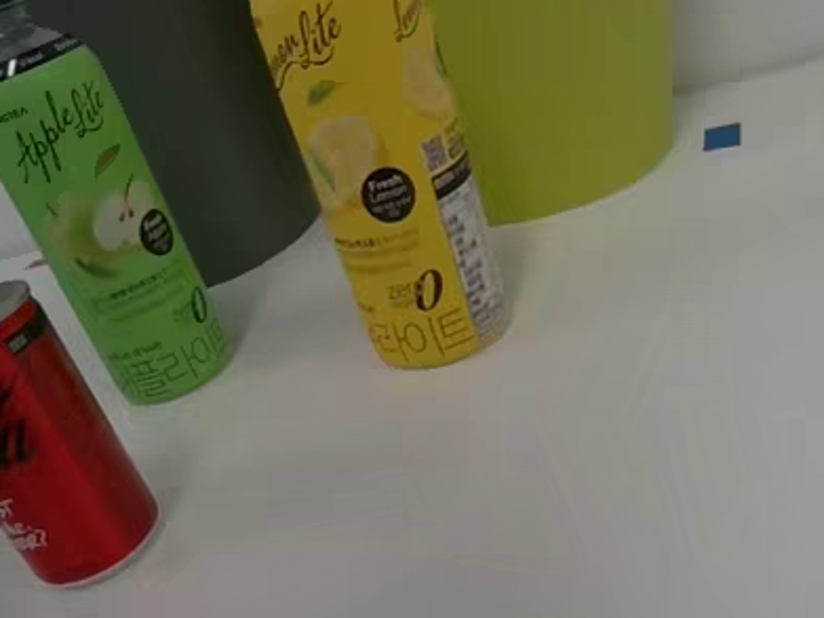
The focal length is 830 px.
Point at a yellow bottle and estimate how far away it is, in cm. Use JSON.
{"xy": [378, 104], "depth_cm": 29.7}
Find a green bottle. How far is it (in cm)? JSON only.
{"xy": [91, 197], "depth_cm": 36.3}
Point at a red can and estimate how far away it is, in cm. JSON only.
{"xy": [24, 433], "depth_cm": 27.4}
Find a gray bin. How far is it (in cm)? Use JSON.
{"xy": [159, 41], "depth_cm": 46.1}
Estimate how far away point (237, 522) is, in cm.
31.1
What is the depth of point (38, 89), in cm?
34.1
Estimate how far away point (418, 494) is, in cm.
28.9
